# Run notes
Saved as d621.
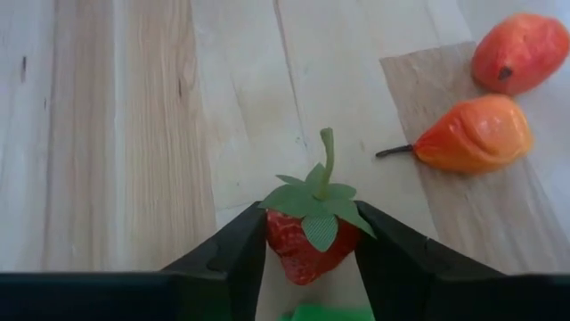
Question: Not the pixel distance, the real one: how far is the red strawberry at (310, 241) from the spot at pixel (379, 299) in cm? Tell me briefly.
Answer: 2.5 centimetres or so.

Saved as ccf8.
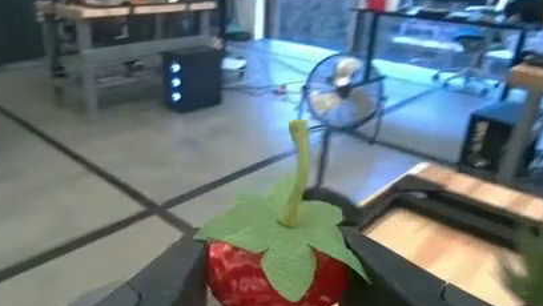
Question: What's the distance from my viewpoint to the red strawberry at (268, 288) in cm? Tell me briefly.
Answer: Depth: 8.6 centimetres.

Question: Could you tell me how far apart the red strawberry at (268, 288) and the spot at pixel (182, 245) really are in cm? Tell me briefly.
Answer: Roughly 2.0 centimetres.

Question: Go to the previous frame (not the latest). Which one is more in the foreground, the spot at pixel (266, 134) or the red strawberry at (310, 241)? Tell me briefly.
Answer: Should be the red strawberry at (310, 241).

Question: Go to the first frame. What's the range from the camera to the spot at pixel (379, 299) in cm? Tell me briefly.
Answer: Around 8.0 centimetres.

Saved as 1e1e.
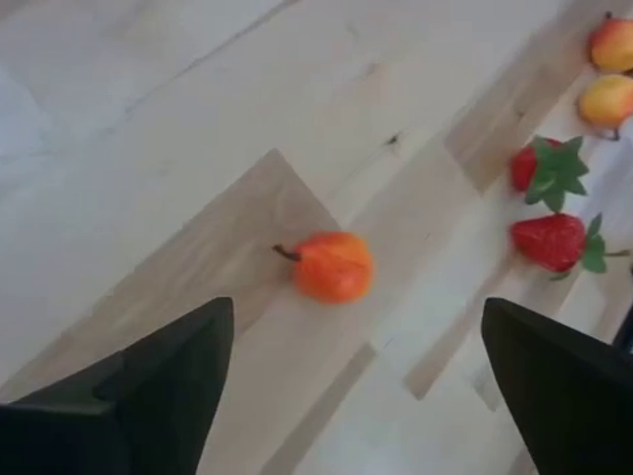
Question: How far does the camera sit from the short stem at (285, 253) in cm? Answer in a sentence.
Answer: The camera is 16.3 centimetres from the short stem at (285, 253).

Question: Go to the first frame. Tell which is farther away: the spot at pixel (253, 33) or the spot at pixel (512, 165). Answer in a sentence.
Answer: The farther one is the spot at pixel (253, 33).

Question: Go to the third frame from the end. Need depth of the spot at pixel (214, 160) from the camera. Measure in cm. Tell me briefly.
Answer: Roughly 13.0 centimetres from the viewpoint.

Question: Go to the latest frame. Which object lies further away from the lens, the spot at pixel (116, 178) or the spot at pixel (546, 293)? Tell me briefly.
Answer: the spot at pixel (546, 293)

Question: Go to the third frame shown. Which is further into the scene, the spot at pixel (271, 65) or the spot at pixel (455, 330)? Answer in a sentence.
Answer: That's the spot at pixel (455, 330).

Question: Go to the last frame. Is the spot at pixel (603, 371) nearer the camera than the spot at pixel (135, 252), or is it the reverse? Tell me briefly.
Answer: The spot at pixel (603, 371), I think.

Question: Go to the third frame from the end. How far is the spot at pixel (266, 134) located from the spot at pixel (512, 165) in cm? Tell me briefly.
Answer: Just about 10.5 centimetres.

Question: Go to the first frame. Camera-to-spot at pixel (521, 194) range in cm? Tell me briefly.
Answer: Somewhere near 11.5 centimetres.

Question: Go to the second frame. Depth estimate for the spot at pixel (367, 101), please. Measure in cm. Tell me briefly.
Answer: Looks like 312.2 centimetres.

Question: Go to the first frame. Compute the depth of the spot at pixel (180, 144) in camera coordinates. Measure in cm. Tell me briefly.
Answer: 13.3 centimetres or so.

